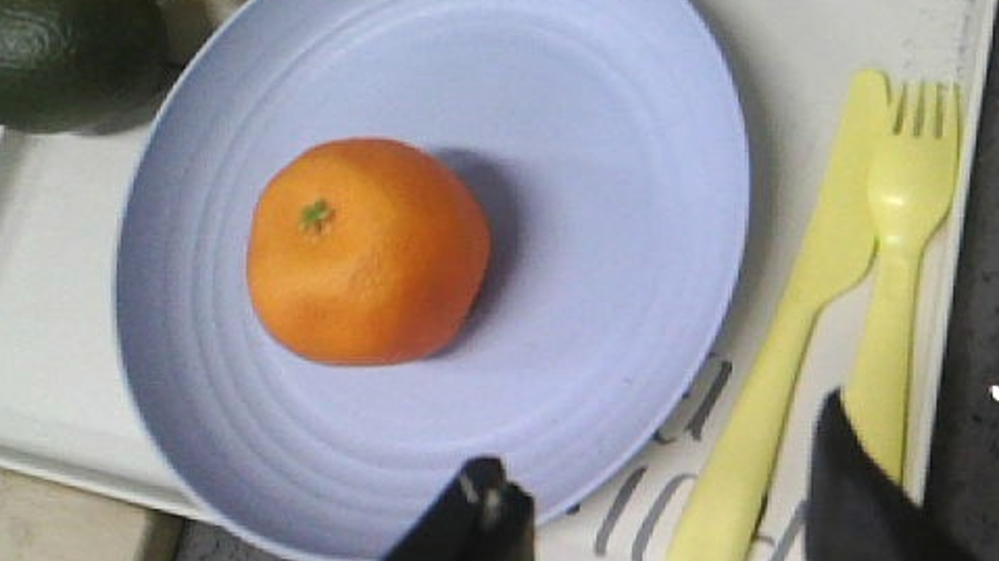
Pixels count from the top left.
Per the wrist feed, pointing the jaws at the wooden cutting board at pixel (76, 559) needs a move down.
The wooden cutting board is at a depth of 34.3 cm.
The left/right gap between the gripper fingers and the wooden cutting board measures 19.2 cm left.
